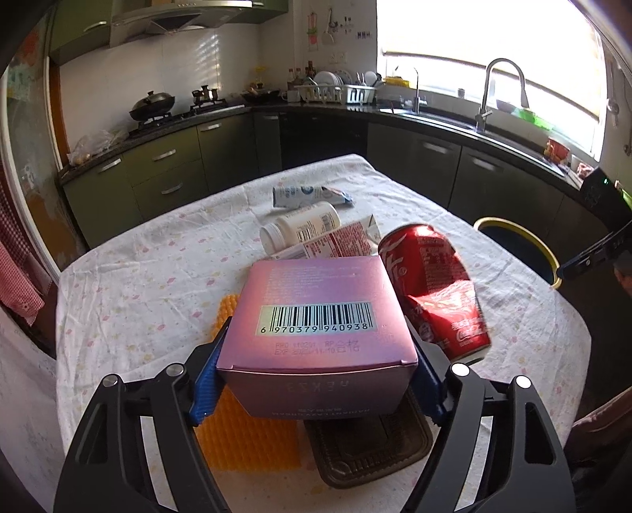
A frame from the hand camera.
Question: Which of the two, the dark plastic tray at (371, 450) or the red-and-white tube at (336, 243), is further from the camera?
Answer: The red-and-white tube

Question: How much more depth does the worktop at (138, 300) have than the orange dimpled mat at (245, 442)?
Answer: About 0.114 metres

Question: Please determine how far apart the worktop at (138, 300) and the orange dimpled mat at (245, 442) are.
Answer: About 0.204 metres

Question: Going by depth from the camera, is the point at (295, 430) the nearer one relative to the point at (387, 103)?
Answer: Yes

Question: Which is nearer to the camera, would you say: the point at (369, 375) or the point at (266, 169)?
Answer: The point at (369, 375)

Question: Camera-to-point at (227, 238) range?
Answer: About 0.307 metres

Question: Am I right that the point at (413, 413) is closer to the camera than the point at (179, 89), or not?
Answer: Yes

